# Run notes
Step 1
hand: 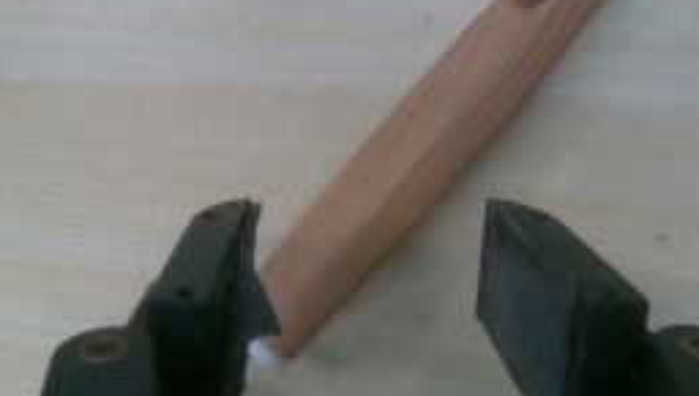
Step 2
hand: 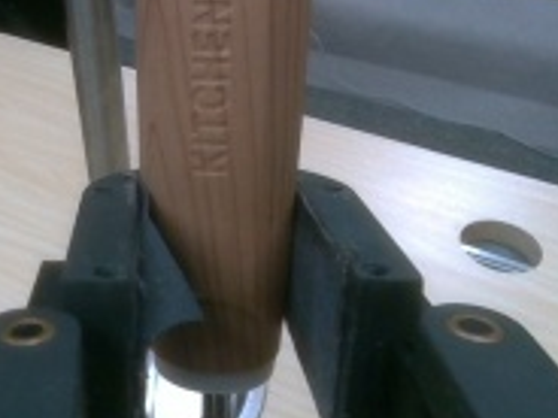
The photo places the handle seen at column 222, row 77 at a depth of 9 cm.
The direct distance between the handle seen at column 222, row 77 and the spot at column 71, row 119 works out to 48 cm.
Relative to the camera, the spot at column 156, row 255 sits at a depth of 9 cm.
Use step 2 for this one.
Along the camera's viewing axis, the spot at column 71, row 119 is 54 cm out.
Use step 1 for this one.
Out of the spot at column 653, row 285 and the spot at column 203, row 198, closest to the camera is the spot at column 653, row 285.
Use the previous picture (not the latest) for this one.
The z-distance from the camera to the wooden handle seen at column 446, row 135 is 14 cm.
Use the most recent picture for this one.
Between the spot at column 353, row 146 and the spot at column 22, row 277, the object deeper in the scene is the spot at column 353, row 146.
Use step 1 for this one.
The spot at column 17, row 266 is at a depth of 19 cm.
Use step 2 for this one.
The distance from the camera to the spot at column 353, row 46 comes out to 218 cm.
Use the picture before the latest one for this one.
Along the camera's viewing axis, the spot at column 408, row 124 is 14 cm out.
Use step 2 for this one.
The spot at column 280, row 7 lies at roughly 9 cm from the camera.
